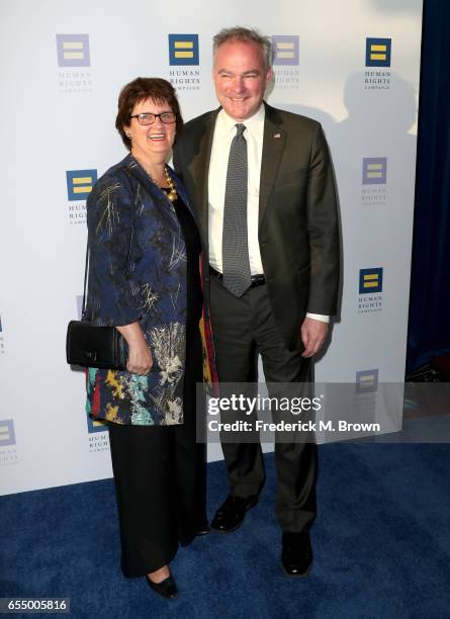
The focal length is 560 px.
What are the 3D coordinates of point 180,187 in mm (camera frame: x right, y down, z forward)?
(-174, -476, 2199)

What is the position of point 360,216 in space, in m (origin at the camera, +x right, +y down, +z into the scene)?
(0.78, -0.53, 3.25)

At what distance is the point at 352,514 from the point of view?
282 cm

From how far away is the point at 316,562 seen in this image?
2.48m

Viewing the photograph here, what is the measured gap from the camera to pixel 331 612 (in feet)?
7.25

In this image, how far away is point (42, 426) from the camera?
3.08 metres

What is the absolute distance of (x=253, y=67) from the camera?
2186 mm

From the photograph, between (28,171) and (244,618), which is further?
(28,171)

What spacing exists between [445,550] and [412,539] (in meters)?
0.15

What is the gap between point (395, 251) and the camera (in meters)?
3.37

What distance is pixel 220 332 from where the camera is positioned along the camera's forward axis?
2.52m

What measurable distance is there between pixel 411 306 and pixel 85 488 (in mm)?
2610

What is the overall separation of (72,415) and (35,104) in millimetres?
1617

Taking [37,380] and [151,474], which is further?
[37,380]

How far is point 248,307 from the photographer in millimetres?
2408

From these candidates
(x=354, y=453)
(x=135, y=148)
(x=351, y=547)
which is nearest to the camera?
(x=135, y=148)

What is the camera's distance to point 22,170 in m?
2.72

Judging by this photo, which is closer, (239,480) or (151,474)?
(151,474)

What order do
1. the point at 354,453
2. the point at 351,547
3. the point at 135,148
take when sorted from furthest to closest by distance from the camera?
the point at 354,453 → the point at 351,547 → the point at 135,148

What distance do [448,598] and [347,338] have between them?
1.52 meters

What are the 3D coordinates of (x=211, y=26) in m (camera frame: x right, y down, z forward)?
(-0.06, -1.40, 2.78)

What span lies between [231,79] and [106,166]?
91 cm

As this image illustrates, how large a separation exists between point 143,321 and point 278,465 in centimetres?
101
